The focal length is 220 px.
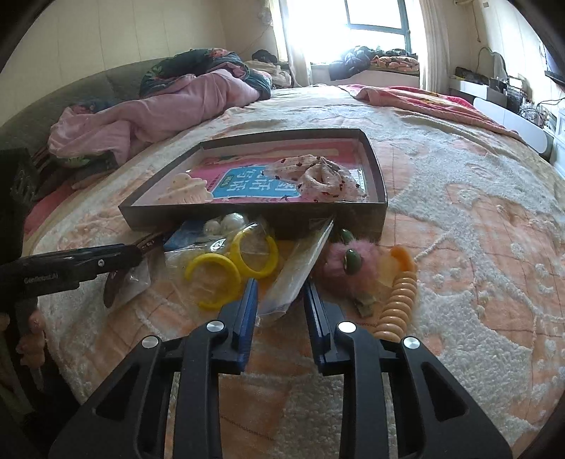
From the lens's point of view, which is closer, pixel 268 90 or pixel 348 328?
pixel 348 328

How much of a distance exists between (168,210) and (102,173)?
66.0 cm

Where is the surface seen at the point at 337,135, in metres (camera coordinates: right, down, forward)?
(0.093, -0.158, 0.319)

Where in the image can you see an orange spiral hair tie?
[399,300]

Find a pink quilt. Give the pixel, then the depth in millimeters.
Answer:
(170, 106), 639 millimeters

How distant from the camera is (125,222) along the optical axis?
259mm

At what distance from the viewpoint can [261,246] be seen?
0.504ft

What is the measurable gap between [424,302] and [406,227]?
0.275 feet

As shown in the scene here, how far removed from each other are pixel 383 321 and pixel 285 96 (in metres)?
1.24

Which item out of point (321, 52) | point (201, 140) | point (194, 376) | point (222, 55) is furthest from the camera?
point (321, 52)

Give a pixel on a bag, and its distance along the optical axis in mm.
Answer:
(240, 261), 141 mm

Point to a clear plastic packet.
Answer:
(300, 268)

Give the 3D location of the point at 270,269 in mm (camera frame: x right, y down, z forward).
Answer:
(-7, 26, 150)

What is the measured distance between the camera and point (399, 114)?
0.50m

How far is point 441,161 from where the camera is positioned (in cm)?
27.3

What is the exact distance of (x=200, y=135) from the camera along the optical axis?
1.901 feet

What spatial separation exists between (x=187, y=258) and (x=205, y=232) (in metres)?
0.05

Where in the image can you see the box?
(374, 184)

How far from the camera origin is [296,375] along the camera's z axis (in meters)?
0.10

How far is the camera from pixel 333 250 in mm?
131

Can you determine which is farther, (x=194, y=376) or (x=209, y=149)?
(x=209, y=149)

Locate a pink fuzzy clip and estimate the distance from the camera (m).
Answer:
[339,265], 0.122 m

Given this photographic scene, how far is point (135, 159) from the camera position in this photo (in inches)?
22.00
